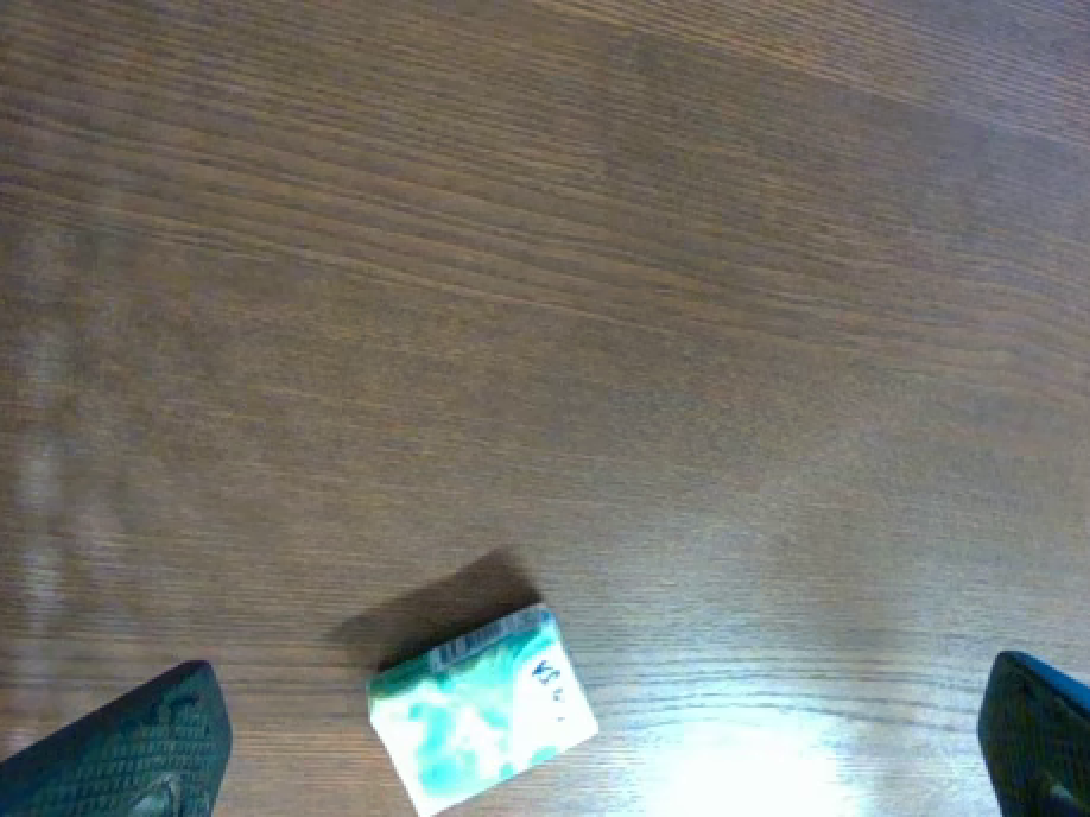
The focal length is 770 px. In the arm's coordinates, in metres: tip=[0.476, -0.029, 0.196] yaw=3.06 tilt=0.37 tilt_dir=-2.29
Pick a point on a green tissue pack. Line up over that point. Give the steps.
Green tissue pack: at (478, 704)
Where the gripper would land: (485, 430)
Offset right in the picture ≈ -0.006 m
Offset up in the picture ≈ -0.098 m
Picture right, in the arm's axes = (cos(yaw), sin(yaw)) = (cos(3.06), sin(3.06)) = (-0.997, 0.082)
Picture up, in the arm's axes = (-sin(yaw), cos(yaw)) = (-0.082, -0.997)
Move = offset right × picture right + offset up × picture up = -0.006 × (-0.997, 0.082) + (-0.098) × (-0.082, -0.997) = (0.014, 0.097) m
Goal = tip + move = (0.476, -0.029) + (0.014, 0.097) = (0.490, 0.068) m
Length of the move = √(0.014² + 0.097²) = 0.098 m
Lined up already (within 0.02 m)? 0.098 ≥ 0.02, so no
